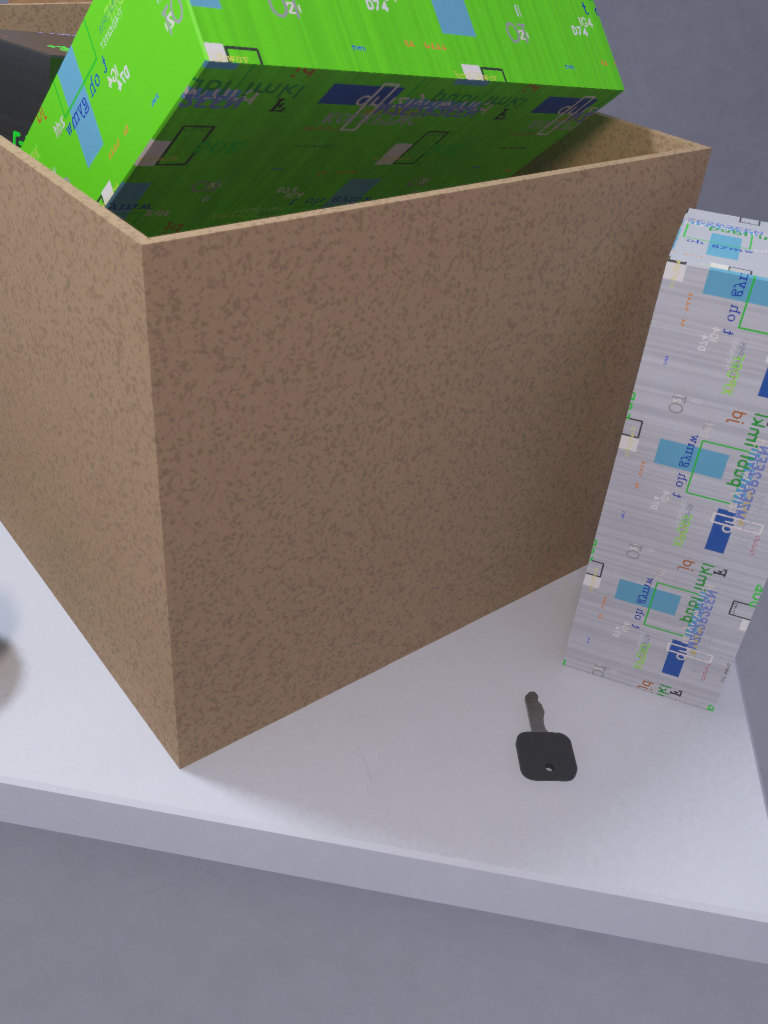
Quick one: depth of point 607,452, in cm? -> About 47.2 cm.
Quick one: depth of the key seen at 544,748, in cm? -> About 40.7 cm.
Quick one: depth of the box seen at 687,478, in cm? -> About 37.8 cm.
